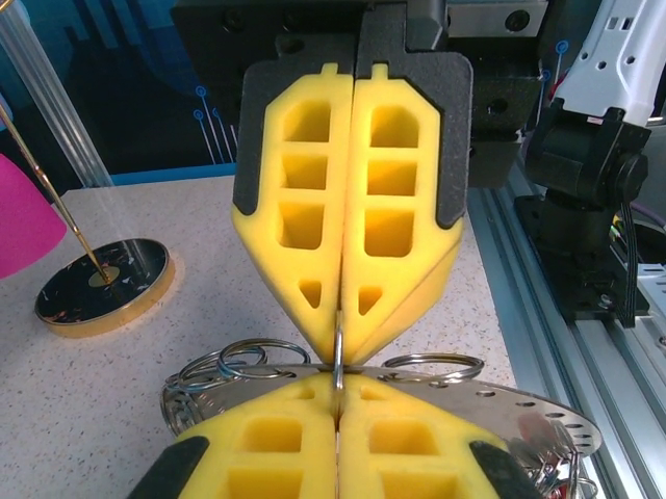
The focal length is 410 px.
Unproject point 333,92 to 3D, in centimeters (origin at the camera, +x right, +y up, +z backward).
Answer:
(0.0, 3.6, -9.2)

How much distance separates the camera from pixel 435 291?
0.093m

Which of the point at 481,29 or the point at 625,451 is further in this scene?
the point at 625,451

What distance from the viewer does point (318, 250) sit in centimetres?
8.7

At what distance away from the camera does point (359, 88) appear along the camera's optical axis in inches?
3.56

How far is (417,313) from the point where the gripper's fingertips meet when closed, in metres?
0.027

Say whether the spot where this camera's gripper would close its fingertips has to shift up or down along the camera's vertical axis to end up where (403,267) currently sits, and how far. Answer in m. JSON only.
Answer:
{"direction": "up", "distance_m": 0.030}

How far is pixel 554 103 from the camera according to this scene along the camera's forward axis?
34.6 centimetres

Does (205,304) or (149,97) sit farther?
(149,97)

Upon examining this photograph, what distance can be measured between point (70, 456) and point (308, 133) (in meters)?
0.362

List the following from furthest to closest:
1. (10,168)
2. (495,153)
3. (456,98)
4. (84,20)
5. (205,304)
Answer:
(84,20) > (205,304) > (10,168) > (495,153) > (456,98)

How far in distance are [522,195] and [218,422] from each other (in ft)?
1.696

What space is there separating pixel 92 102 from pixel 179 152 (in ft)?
0.559

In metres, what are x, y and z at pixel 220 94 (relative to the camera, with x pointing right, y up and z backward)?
(-0.035, 0.048, -0.125)

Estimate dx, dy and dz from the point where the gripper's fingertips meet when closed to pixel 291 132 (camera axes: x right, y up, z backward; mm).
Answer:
(-11, 62, -2)

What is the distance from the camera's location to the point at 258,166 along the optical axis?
9.1cm

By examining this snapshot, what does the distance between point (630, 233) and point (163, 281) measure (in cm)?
48.5

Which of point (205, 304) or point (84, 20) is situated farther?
point (84, 20)

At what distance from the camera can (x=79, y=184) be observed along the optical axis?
0.788 metres

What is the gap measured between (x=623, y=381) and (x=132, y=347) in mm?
438

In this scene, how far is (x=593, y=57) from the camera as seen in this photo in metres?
0.314

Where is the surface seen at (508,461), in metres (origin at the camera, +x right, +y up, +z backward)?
(0.026, -0.032, -0.060)

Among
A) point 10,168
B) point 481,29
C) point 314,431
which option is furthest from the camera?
point 10,168

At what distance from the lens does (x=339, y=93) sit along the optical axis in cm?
9.1

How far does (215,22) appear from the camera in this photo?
4.14 inches

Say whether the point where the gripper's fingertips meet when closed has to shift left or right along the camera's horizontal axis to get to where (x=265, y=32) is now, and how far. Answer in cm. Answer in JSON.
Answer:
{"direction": "left", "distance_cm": 1.9}

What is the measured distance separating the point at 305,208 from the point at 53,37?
80.9 cm
